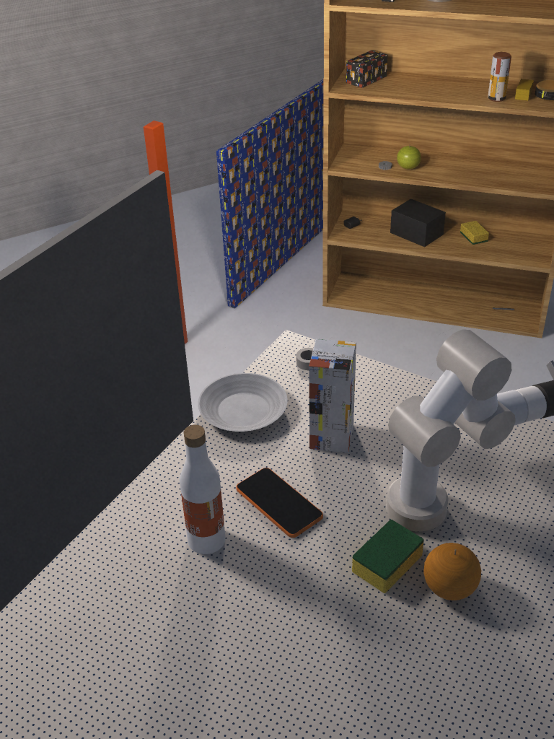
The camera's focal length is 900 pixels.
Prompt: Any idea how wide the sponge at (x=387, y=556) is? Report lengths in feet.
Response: about 0.2 feet

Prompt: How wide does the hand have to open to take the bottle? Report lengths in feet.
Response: about 0.2 feet

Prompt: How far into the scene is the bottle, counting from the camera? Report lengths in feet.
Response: about 4.3 feet

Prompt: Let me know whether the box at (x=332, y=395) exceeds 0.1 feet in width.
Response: yes

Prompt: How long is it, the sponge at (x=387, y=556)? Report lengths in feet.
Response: about 0.3 feet

